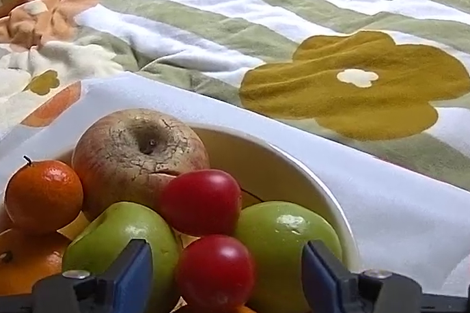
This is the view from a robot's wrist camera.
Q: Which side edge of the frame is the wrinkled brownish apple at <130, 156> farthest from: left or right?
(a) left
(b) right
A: b
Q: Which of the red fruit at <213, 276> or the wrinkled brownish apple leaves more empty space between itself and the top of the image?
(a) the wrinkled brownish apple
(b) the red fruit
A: b
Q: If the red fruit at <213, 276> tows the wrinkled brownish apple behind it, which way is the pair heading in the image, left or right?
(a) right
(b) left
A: a
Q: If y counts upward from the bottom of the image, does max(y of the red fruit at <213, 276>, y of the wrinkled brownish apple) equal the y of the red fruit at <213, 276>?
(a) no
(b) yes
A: a
